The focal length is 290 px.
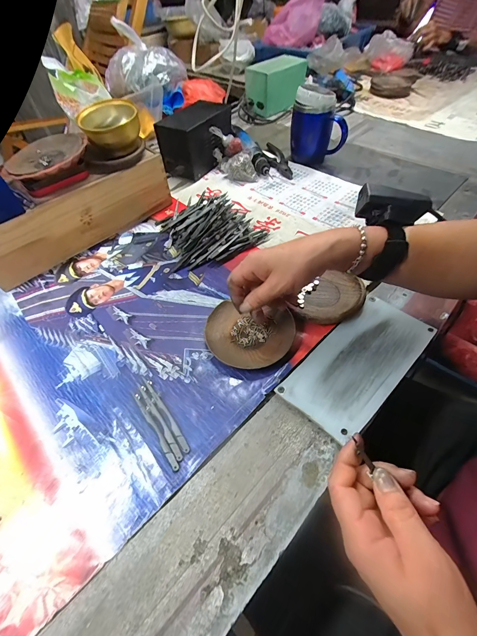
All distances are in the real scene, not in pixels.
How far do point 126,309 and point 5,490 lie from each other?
0.788ft

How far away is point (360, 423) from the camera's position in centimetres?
29.9

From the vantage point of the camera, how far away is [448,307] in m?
0.39

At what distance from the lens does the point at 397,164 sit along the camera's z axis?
63.0 centimetres

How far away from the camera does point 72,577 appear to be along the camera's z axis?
245mm

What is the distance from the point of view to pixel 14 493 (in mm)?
287

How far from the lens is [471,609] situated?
16.7 centimetres

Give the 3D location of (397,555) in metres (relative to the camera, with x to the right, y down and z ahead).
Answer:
(0.105, 0.156, 0.188)

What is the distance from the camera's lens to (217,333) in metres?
0.38

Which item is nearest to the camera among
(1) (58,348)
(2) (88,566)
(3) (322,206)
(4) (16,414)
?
(2) (88,566)

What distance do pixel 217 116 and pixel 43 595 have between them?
73.5 centimetres

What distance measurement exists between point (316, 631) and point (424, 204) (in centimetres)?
46.5

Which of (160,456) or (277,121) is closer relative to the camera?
(160,456)

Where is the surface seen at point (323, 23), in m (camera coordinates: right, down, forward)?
(0.308, -1.073, 1.042)

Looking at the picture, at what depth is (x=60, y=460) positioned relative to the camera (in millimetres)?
304

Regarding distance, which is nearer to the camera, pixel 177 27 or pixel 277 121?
pixel 277 121

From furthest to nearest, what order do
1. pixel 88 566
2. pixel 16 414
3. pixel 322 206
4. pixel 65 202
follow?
1. pixel 322 206
2. pixel 65 202
3. pixel 16 414
4. pixel 88 566

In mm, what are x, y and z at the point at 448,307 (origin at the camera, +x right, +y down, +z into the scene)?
(282, -14, 385)

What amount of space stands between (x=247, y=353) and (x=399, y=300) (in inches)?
8.97

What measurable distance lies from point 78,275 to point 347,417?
454 mm

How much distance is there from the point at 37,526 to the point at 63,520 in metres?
0.02

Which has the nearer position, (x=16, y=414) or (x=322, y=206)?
(x=16, y=414)

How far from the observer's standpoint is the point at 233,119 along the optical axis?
801 millimetres
